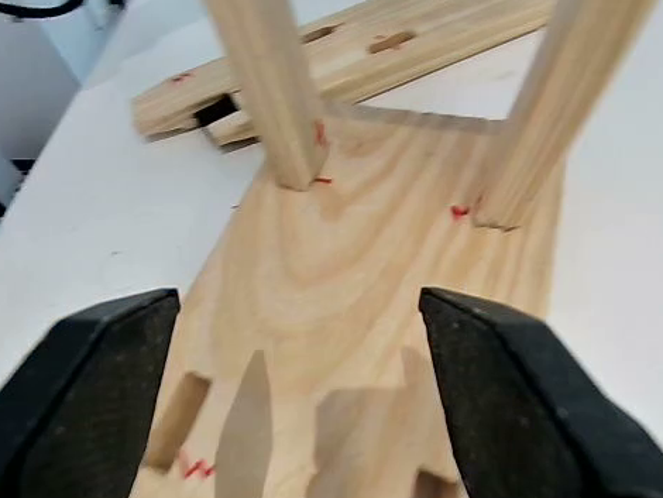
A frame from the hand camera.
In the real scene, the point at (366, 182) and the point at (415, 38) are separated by 16.8 centimeters, point to point.
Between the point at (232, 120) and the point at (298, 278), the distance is 15.1 centimeters.
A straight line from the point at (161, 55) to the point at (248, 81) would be 22.4 centimeters long.
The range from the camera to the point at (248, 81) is 17.0 centimeters.
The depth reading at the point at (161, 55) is 34.6 centimeters.
